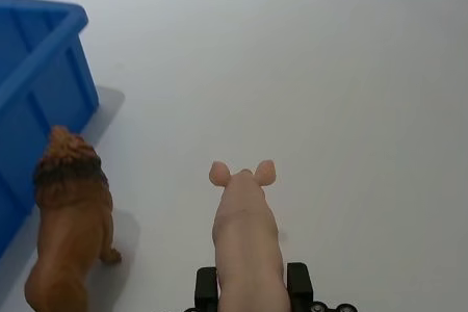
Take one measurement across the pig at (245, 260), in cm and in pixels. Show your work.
True span ≈ 2.7 cm
Edges: (215, 262), (282, 258)
Apparent span = √((282 − 215)² + (262 − 258)²) = 67 px
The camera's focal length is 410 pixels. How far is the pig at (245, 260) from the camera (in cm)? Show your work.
Distance = focal length × true span / apparent span = 410 × 2.7 / 67 = 16.5 cm
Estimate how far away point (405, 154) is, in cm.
27.0
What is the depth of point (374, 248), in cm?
22.6
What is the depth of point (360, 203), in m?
0.246
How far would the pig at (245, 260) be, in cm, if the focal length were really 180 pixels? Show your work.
Distance = focal length × true span / apparent span = 180 × 2.7 / 67 = 7.3 cm
